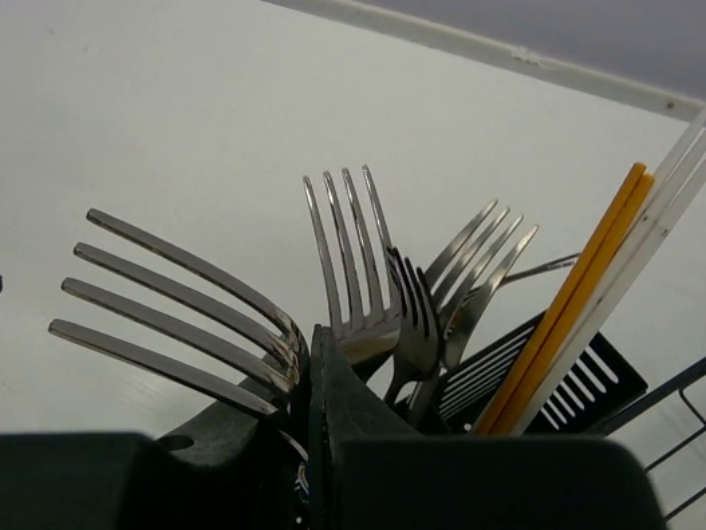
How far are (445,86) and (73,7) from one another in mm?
427

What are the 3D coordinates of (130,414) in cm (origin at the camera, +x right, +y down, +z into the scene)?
(-16.0, 10.7, 36.9)

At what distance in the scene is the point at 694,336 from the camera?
0.391m

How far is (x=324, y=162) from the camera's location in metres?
0.470

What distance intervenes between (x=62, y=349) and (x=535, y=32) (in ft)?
1.695

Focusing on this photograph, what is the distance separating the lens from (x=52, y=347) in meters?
0.393

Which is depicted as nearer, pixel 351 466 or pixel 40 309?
pixel 351 466

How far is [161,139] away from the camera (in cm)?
48.7

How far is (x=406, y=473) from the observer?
32mm

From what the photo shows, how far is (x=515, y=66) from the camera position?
536 mm

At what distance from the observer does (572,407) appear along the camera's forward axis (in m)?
0.240

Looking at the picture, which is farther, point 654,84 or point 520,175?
point 654,84

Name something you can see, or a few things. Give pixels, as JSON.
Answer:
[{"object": "silver fork", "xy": [178, 328]}]

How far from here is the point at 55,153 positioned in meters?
0.482

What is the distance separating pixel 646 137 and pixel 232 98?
0.380m

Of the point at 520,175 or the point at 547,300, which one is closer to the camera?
the point at 547,300

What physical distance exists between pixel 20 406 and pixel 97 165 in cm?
22.1

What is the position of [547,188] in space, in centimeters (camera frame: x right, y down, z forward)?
(16.3, -6.5, 45.4)
